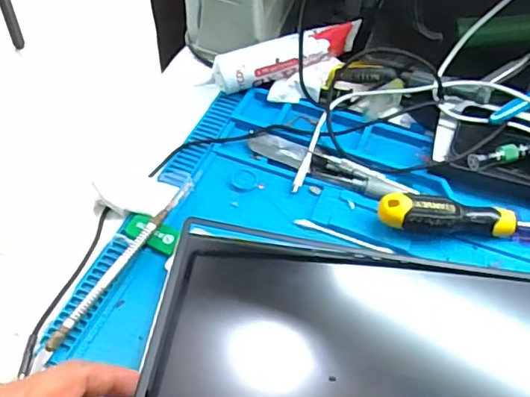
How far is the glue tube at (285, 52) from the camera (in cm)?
51.9
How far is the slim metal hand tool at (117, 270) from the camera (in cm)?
40.1
